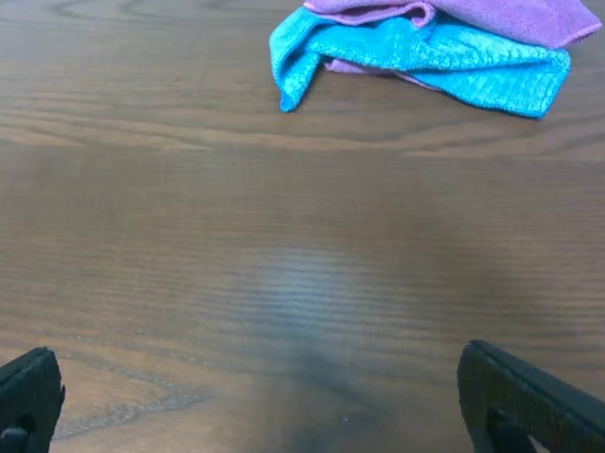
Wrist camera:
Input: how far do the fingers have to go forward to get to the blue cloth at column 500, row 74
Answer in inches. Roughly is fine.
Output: 11 in.
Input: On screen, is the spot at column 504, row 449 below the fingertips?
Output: Yes.
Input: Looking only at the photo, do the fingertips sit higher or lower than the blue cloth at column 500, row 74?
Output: Lower.
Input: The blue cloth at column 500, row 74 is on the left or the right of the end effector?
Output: Right.
